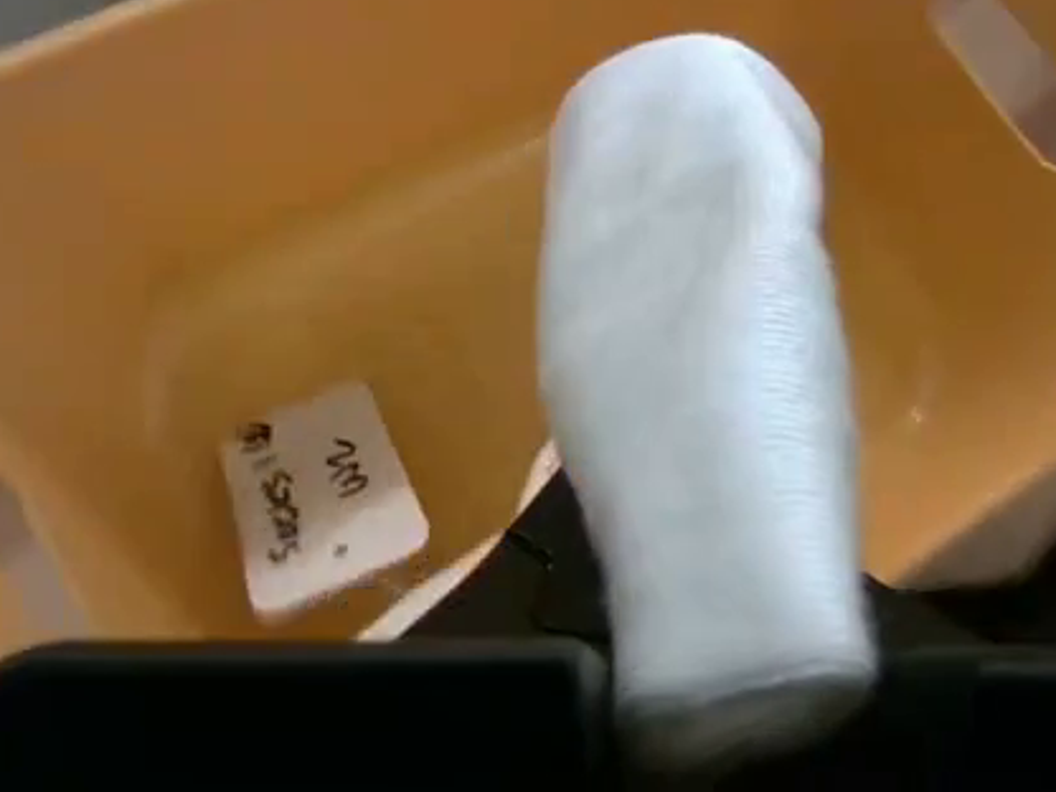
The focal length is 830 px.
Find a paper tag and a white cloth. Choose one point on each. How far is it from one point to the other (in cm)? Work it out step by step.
Paper tag: pixel (323, 501), depth: about 18.2 cm
White cloth: pixel (704, 336), depth: about 7.4 cm
Difference in the image plane: about 7.4 cm
Depth difference = 18.2 - 7.4 = 10.8 cm
Distance = sqrt(difference in the image plane^2 + depth difference^2) = sqrt(7.4^2 + 10.8^2) = 13.1 cm
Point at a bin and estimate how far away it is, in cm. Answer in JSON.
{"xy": [46, 209], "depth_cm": 13.4}
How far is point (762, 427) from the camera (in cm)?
6.9
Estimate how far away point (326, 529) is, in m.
0.180
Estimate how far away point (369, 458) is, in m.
0.186
